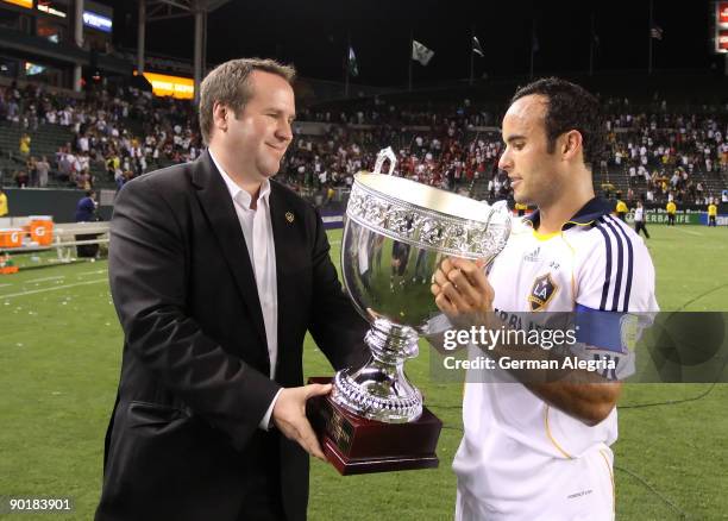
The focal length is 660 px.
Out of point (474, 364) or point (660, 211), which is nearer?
point (474, 364)

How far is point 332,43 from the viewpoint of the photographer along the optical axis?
54.8 metres

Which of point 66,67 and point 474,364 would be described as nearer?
point 474,364

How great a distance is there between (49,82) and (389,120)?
72.1 ft

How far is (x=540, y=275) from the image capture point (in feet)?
6.22

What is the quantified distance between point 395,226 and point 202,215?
2.10 ft

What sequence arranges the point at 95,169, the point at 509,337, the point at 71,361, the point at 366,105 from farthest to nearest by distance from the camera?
the point at 366,105
the point at 95,169
the point at 71,361
the point at 509,337

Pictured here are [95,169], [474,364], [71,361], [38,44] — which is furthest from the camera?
[38,44]

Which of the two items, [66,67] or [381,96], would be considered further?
[381,96]

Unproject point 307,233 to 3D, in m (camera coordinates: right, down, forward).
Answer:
(-0.18, -0.09, 2.17)

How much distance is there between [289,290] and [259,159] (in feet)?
1.32

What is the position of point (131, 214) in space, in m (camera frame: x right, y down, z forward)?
(-0.63, -0.12, 1.80)

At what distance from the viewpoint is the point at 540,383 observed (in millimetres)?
1677

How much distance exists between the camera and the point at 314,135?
147 ft

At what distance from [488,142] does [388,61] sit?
59.4 feet

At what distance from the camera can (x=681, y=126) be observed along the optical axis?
141 feet

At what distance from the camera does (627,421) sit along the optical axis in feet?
17.6

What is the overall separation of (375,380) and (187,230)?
0.66 meters

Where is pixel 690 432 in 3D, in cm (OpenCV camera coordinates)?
(254, 134, 515)

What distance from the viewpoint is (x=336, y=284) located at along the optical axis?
2.21 meters

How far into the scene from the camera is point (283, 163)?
33.9 metres

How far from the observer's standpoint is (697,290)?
38.9 feet

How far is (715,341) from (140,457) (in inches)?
264
